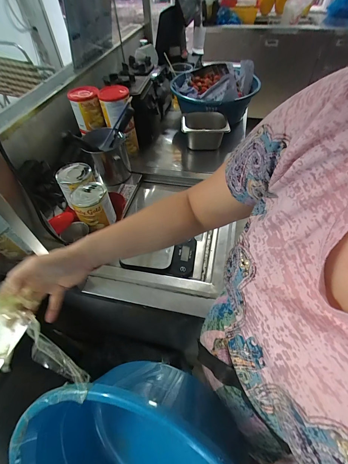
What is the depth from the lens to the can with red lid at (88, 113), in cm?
81.7
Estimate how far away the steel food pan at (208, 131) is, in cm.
90.9
